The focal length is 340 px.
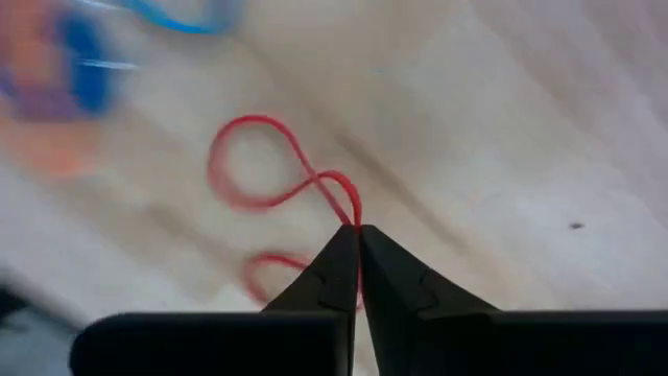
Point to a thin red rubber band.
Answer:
(277, 172)

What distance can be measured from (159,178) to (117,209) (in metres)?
0.031

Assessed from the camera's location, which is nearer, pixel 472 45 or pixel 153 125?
pixel 472 45

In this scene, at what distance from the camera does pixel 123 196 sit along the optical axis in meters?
0.141

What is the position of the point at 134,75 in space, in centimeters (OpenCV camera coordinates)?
(-6.7, -3.7, 11.3)

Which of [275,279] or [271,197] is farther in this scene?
[275,279]

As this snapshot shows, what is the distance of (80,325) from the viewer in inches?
7.61

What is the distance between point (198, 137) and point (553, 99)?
11.4 cm

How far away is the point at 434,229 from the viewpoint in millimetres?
124

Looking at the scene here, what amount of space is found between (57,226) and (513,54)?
0.197m

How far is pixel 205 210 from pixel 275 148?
4.4 centimetres

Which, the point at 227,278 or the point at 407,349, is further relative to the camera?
the point at 227,278

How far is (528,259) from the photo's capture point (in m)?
0.124

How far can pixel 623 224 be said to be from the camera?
0.110 meters

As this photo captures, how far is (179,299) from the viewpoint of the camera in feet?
0.555

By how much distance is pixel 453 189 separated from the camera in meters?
0.115

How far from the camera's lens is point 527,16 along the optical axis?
0.285 feet

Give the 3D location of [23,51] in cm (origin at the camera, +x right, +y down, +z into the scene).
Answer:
(-10.6, -4.6, 11.6)
